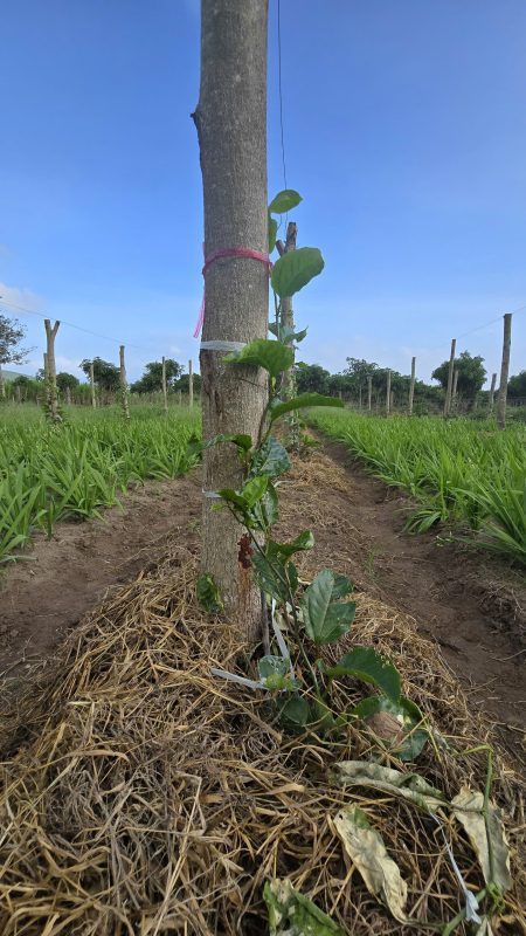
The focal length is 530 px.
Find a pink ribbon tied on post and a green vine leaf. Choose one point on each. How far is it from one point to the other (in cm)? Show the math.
Pink ribbon tied on post: at (219, 256), depth: about 95.0 cm
Green vine leaf: at (325, 610), depth: about 90.0 cm
Gap across the image: about 65.1 cm
Depth gap = 95.0 - 90.0 = 5.0 cm
Straight-line distance = sqrt(gap across the image^2 + depth gap^2) = sqrt(65.1^2 + 5.0^2) = 65.3 cm
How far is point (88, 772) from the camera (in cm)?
79.3
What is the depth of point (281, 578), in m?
0.91
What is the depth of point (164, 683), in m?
0.89
